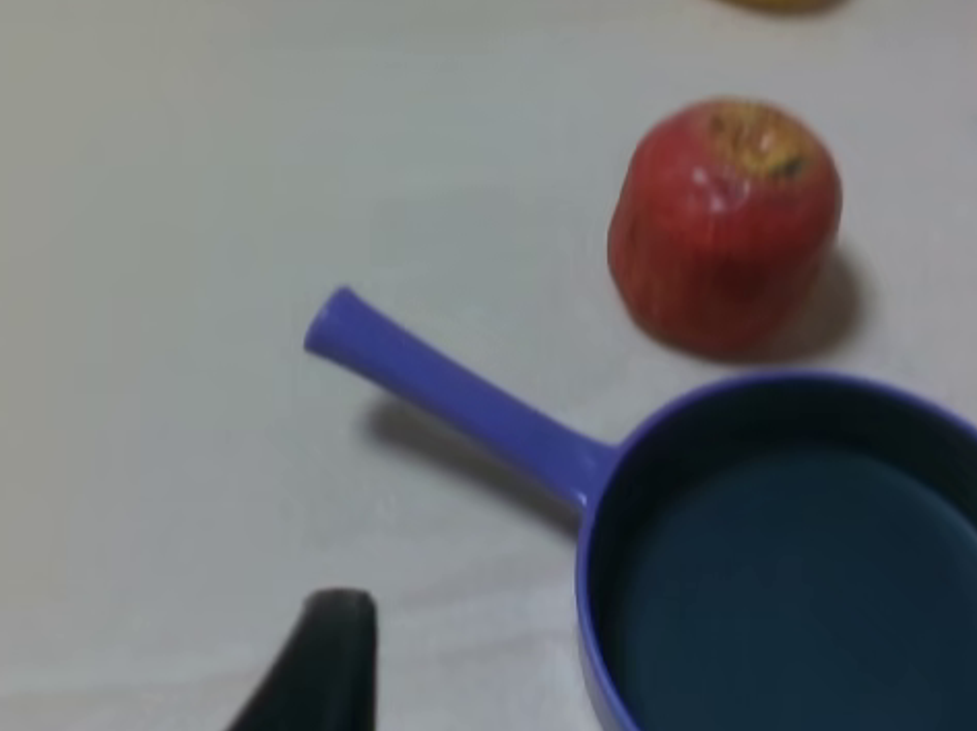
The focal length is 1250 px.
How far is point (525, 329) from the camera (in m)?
0.43
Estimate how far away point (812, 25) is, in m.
0.52
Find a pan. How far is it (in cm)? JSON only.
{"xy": [818, 597], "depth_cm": 37.1}
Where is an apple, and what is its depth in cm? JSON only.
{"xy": [726, 230], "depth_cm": 38.3}
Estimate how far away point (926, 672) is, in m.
0.36
